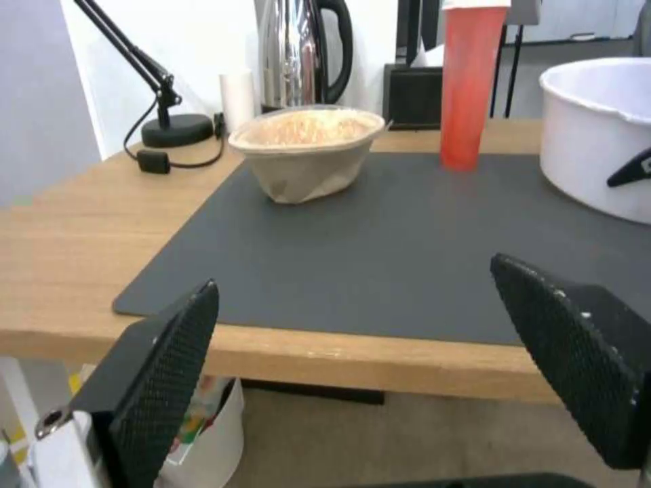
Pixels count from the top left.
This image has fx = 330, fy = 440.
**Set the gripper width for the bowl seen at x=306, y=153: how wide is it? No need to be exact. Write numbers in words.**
one hundred sixty-six millimetres

